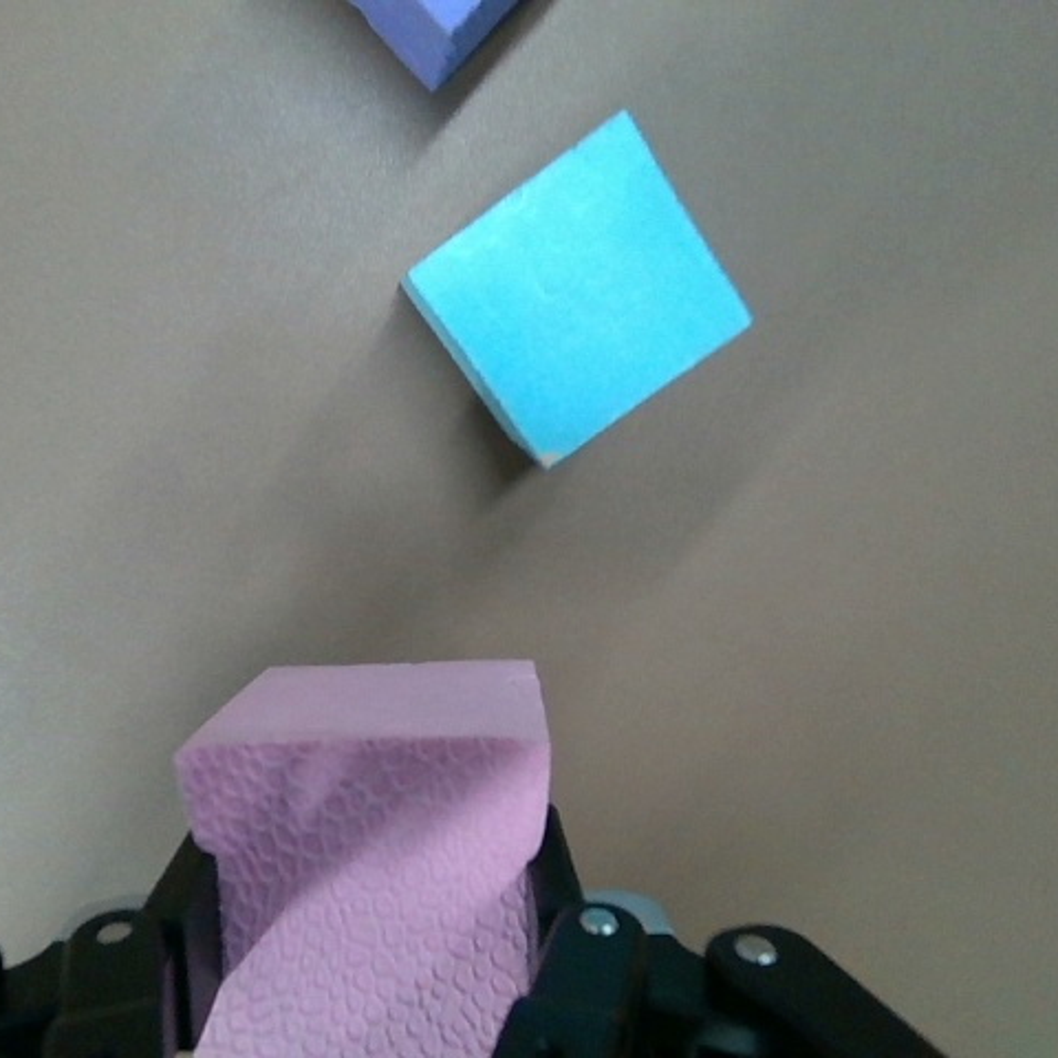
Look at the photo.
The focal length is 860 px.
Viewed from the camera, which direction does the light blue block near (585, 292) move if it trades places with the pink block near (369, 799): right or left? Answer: left
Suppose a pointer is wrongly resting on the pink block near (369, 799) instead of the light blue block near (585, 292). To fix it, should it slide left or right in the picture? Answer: right
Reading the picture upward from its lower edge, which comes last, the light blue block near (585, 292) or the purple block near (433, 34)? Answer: the purple block
